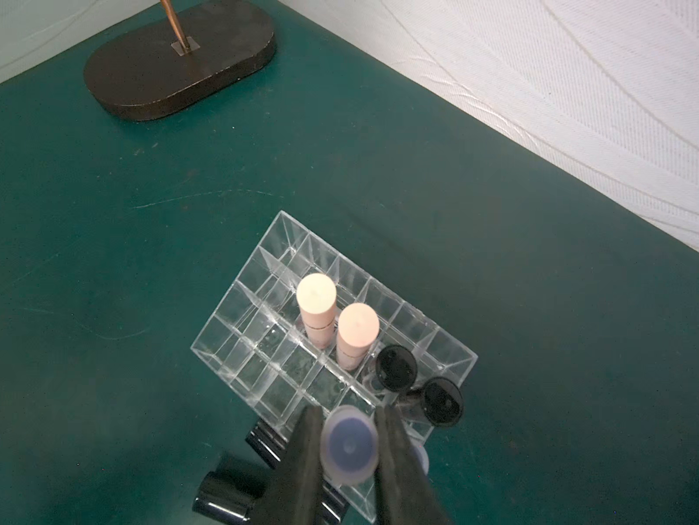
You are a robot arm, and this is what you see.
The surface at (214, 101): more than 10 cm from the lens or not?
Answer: Yes.
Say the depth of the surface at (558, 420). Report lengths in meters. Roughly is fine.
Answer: Looks like 0.23 m.
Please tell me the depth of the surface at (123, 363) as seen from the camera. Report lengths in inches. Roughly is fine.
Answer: Somewhere near 9 in.
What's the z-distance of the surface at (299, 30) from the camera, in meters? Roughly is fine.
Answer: Around 0.41 m.
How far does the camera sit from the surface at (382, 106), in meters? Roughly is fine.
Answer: Approximately 0.36 m.
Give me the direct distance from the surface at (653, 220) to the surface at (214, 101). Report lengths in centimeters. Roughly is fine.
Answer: Best guess: 50 cm.
